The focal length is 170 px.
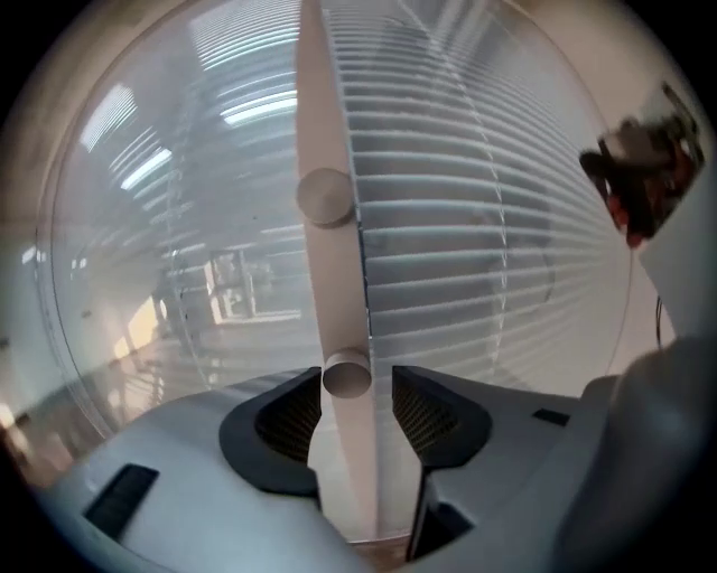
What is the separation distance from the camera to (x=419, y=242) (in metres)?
0.140

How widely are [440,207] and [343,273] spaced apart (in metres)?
0.112

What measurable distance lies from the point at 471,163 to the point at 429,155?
5.0 cm

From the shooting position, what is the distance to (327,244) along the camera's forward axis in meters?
0.101

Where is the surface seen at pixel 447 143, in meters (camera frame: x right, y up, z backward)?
(0.087, 0.142, -0.126)

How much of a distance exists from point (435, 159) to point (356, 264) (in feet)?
0.435

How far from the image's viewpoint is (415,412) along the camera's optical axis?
0.242 ft

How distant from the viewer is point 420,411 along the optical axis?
70 mm

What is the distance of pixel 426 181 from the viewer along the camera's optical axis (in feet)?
0.433

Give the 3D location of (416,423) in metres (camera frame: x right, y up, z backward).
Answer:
(0.030, -0.072, -0.072)

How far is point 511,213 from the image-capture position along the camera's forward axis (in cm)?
14.6

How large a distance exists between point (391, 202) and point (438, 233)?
0.051 meters

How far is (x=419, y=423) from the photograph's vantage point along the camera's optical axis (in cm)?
7.0

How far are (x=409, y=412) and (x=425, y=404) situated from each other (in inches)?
0.76

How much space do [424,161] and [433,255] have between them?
0.289ft

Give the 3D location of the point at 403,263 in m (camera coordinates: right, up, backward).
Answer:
(0.038, 0.020, -0.141)

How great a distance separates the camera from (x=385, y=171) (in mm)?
127

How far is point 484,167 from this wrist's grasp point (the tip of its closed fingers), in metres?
0.222

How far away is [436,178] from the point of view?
13.2 cm
